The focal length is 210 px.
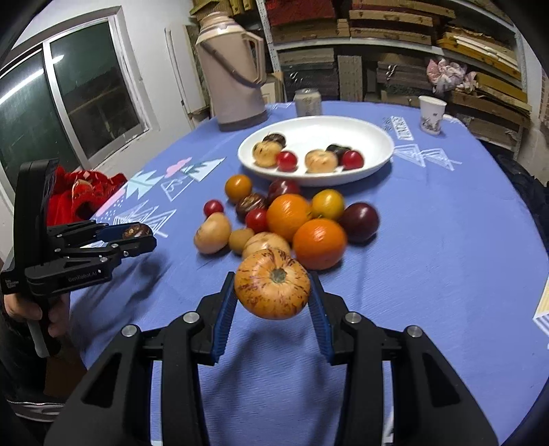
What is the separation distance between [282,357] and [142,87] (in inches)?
66.21

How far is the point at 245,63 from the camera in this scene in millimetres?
447

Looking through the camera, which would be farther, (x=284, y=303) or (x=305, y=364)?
(x=305, y=364)

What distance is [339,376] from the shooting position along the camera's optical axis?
0.375 feet

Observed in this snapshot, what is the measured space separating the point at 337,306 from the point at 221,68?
23.26 inches

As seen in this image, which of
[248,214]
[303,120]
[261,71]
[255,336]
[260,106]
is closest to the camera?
[255,336]

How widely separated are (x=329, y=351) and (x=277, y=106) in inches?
29.62

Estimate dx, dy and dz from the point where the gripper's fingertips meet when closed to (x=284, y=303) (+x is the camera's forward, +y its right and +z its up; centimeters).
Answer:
(-3.3, 0.5, -0.1)

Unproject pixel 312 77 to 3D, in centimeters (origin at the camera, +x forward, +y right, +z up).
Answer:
(118.2, 28.8, 102.9)

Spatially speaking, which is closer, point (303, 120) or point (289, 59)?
point (303, 120)

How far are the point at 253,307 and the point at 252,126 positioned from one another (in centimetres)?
57.0

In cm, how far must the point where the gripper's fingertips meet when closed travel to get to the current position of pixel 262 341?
5.8

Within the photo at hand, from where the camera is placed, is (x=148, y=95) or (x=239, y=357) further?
(x=148, y=95)

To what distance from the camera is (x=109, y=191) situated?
65.4 cm

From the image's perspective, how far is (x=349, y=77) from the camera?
3.552 ft

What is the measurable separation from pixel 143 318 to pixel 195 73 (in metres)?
1.84

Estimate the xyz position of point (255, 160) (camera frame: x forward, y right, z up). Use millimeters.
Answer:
(314, -24, 102)

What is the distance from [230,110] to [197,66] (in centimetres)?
135.6

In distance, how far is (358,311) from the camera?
15.0 centimetres

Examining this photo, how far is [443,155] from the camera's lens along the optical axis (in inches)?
11.32

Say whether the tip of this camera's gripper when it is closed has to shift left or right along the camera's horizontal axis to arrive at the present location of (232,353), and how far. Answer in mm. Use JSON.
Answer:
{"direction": "left", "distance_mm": 32}

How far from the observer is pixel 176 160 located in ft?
1.60

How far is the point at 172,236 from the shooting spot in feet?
0.88

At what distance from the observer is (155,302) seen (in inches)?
7.53

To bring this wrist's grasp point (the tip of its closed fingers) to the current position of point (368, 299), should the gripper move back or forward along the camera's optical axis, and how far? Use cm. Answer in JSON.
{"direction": "forward", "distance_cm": 2.6}

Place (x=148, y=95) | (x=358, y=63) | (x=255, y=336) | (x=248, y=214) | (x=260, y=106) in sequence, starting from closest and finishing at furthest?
(x=255, y=336)
(x=248, y=214)
(x=260, y=106)
(x=358, y=63)
(x=148, y=95)

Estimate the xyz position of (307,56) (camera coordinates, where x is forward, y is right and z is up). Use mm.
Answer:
(1077, 247, 1153)
